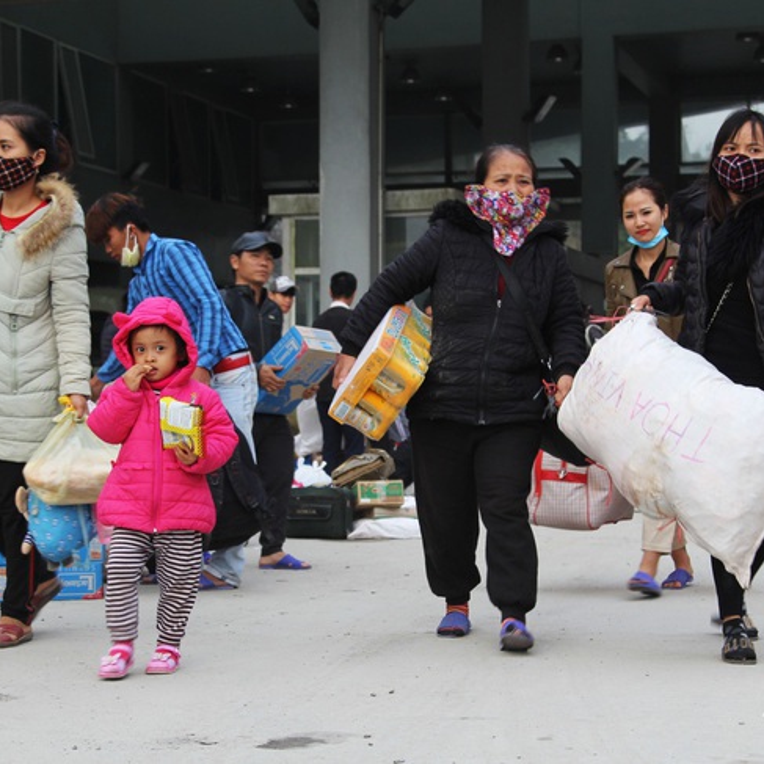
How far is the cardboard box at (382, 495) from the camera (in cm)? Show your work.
Endpoints: (355, 493), (404, 493)
Actual span ~ 36.2 cm
Span in the image = 404 - 355 = 49 px
Focal length ~ 1640 px
Distance = focal length * actual span / span in the image = 1640 * 36.2 / 49 = 1211.6 cm
